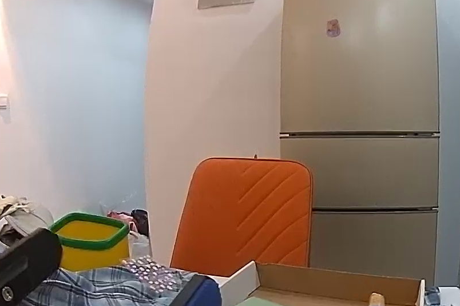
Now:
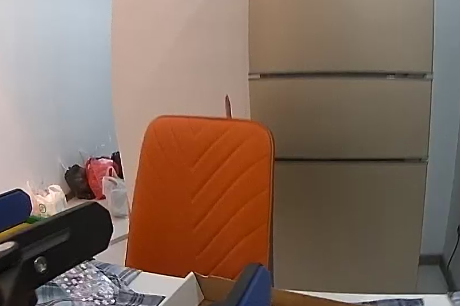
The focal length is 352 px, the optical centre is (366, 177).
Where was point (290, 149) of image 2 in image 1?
[316, 200]
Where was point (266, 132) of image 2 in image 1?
[307, 170]
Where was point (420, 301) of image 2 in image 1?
[436, 288]
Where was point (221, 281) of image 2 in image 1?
[278, 267]
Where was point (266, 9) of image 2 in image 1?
[296, 76]
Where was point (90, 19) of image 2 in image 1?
[116, 78]
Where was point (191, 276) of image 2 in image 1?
[253, 263]
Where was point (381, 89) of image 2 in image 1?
[396, 146]
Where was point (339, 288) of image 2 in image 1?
out of view
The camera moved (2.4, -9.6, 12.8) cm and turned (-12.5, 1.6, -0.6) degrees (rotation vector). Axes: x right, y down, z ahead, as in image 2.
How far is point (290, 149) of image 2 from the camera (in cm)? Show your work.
Match in image 1: (316, 200)
Lens distortion: small
With the camera's turn undone = (316, 200) rotated by (12.5, -1.6, 0.6) degrees = (306, 122)
Shift in y = 122 − 149 = -27 px
Pixels from centre = 122 − 177 = -55 px
Depth = (focal length × move down − pixels from centre × move ahead) ÷ shift = (352 × (-9.6) − (-55) × 12.8) ÷ (-27) = (-3379.2 − (-704)) ÷ (-27) = -2675.2 ÷ (-27) = 99.1 cm
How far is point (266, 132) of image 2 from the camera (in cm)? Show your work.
Match in image 1: (307, 170)
Lens distortion: small
With the camera's turn undone = (307, 170) rotated by (12.5, -1.6, 0.6) degrees = (295, 91)
Shift in y = 91 − 132 = -41 px
Pixels from centre = 91 − 177 = -86 px
Depth = (focal length × move down − pixels from centre × move ahead) ÷ shift = (352 × (-9.6) − (-86) × 12.8) ÷ (-41) = (-3379.2 − (-1100.8)) ÷ (-41) = -2278.4 ÷ (-41) = 55.6 cm
